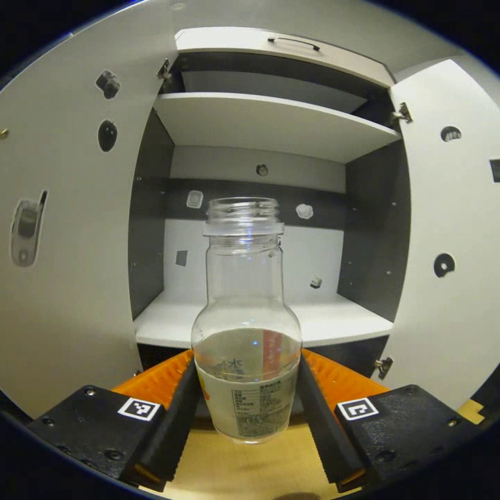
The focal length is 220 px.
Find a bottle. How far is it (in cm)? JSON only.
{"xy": [245, 330], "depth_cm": 9.5}
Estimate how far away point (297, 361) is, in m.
0.11
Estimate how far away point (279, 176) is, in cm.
52.9
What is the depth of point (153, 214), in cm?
41.2
